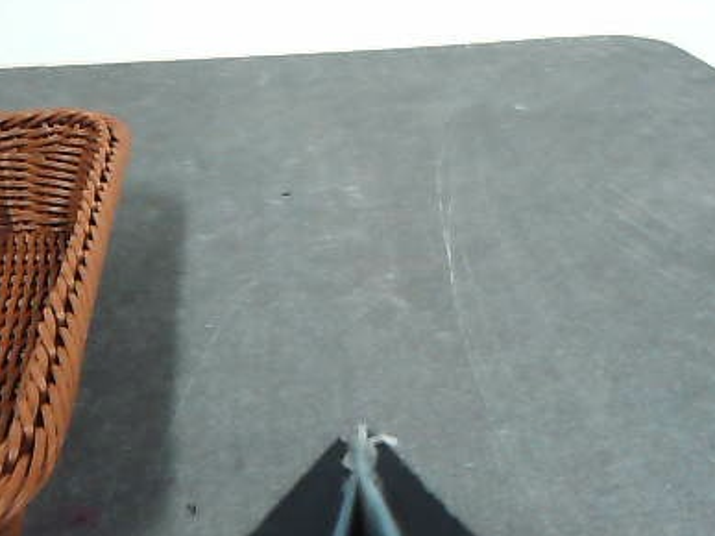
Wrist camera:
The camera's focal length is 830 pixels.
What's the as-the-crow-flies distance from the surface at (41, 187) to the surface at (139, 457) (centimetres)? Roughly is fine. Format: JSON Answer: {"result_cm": 19}
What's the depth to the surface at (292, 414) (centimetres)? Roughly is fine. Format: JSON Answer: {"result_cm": 33}
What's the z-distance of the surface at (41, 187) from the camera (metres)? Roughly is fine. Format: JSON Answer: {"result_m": 0.44}
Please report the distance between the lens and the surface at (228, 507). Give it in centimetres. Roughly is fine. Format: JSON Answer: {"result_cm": 29}
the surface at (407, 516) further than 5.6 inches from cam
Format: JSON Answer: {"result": false}
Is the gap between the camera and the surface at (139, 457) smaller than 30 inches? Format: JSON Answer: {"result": true}
